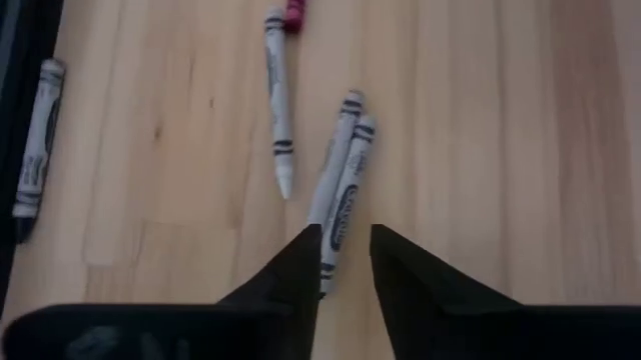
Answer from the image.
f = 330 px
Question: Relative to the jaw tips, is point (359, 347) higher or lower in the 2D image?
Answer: Lower

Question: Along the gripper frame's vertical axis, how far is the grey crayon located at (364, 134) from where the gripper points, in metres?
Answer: 0.028 metres up

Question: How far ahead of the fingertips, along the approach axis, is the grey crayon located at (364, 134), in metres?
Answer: 0.042 metres

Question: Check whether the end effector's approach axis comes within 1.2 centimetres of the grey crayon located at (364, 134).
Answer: No

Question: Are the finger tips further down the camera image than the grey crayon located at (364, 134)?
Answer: Yes

